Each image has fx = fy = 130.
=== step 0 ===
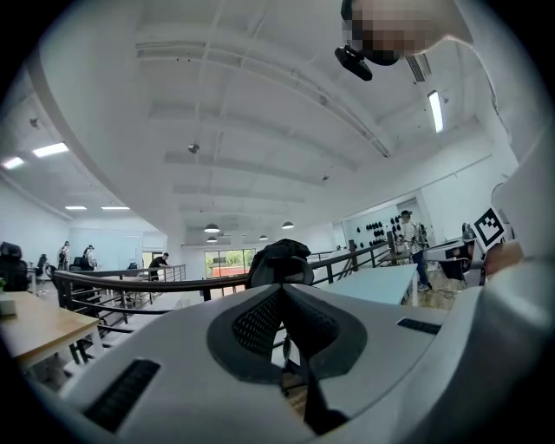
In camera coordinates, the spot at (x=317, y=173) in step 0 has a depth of 14 feet.
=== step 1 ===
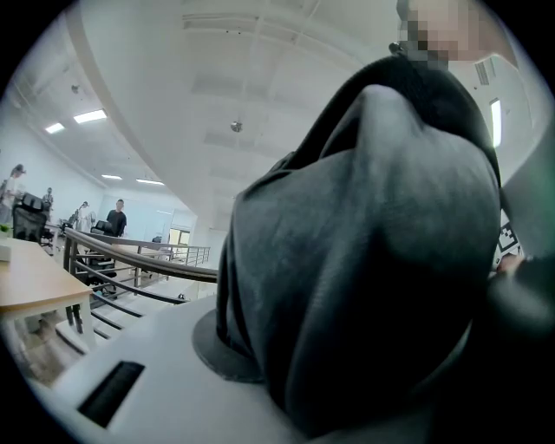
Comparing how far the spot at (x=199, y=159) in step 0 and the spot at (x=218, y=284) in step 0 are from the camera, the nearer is the spot at (x=218, y=284) in step 0.
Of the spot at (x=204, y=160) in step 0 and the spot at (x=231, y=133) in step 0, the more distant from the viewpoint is the spot at (x=204, y=160) in step 0.
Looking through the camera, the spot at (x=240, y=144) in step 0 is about 9 feet away.
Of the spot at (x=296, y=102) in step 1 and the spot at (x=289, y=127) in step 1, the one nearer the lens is the spot at (x=296, y=102) in step 1.
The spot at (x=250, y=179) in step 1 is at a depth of 14 feet.
